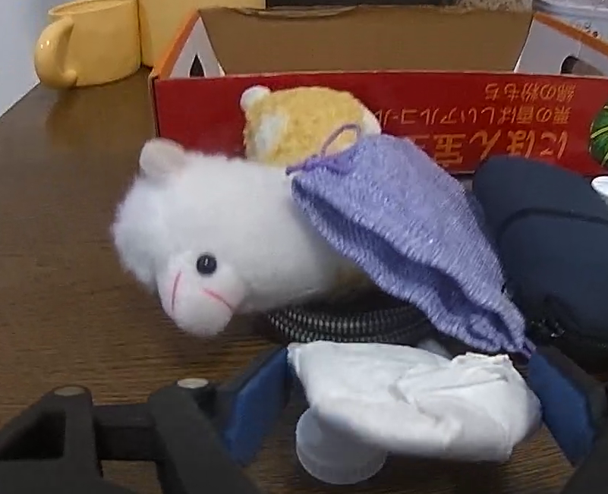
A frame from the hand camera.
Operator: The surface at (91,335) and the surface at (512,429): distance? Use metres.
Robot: ~0.173 m
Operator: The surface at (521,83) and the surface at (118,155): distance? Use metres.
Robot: ~0.266 m
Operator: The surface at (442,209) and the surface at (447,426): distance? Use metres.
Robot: ~0.110 m
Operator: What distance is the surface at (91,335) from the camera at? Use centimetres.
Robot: ~22.7 cm
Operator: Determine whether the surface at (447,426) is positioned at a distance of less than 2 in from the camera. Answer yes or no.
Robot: No
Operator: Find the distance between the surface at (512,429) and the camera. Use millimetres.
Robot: ~126 mm
